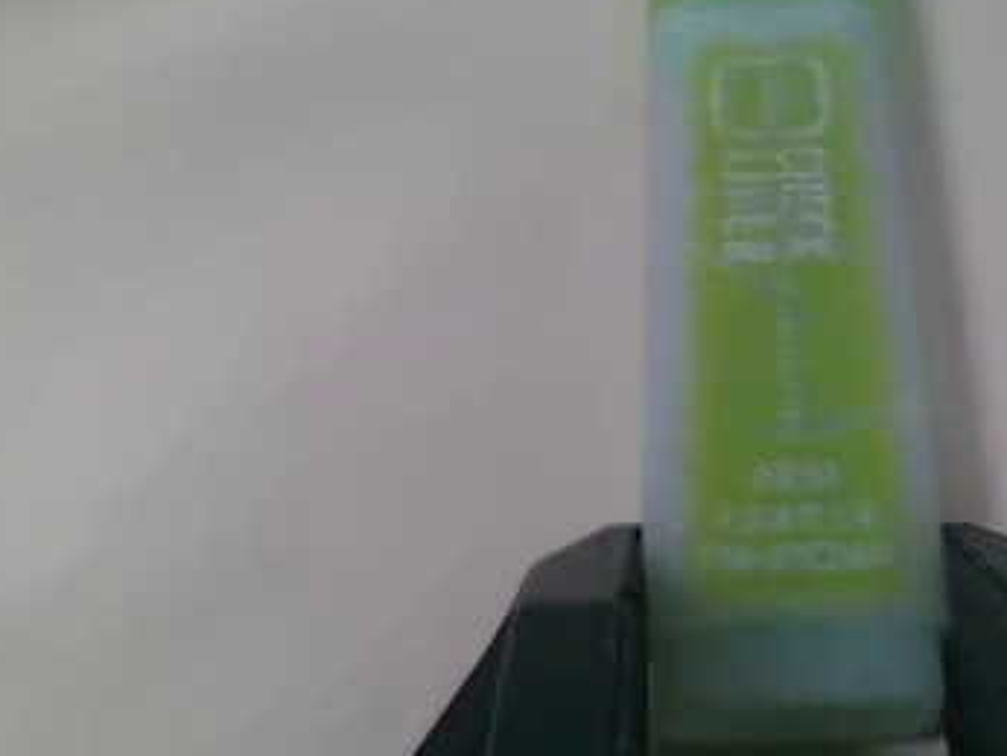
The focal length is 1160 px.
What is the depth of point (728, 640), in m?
0.085
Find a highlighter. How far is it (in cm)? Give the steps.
Pixel: (777, 272)
Endpoints: (648, 277), (905, 264)
Apparent size = √((905 − 648)² + (277 − 264)²) = 257 px
True size ≈ 2.2 cm
Distance = focal length × true size ÷ apparent size = 1160 × 2.2 ÷ 257 = 9.9 cm
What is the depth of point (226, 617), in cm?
10.4
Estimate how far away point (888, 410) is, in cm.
9.2
